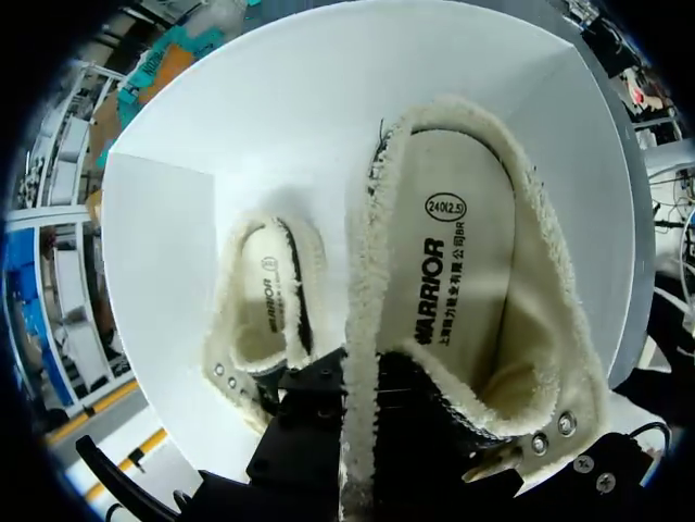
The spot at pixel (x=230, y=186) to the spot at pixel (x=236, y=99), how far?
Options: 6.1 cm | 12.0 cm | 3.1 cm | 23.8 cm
12.0 cm
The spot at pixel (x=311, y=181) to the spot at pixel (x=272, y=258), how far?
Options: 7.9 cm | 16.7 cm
7.9 cm
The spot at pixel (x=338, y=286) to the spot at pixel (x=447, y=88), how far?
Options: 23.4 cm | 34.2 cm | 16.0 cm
23.4 cm
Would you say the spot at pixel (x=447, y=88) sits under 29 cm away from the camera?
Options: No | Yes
Yes
